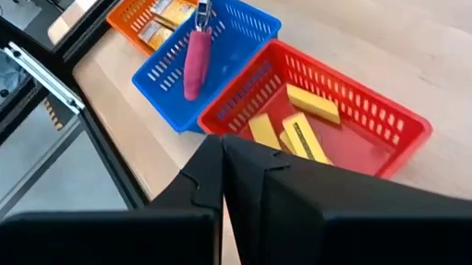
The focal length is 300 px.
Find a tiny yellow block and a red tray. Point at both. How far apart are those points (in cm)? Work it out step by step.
Tiny yellow block: pixel (261, 126), depth ≈ 30.4 cm
Red tray: pixel (369, 145), depth ≈ 25.9 cm
Gap in the image plane ≈ 8.5 cm
Depth gap = 30.4 - 25.9 = 4.5 cm
Distance = √(gap in the image plane² + depth gap²) = √(8.5² + 4.5²) = 9.6 cm
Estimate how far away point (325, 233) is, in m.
0.037
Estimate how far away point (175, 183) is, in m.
0.070
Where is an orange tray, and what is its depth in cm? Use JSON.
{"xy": [129, 15], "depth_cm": 46.9}
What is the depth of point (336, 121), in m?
0.276
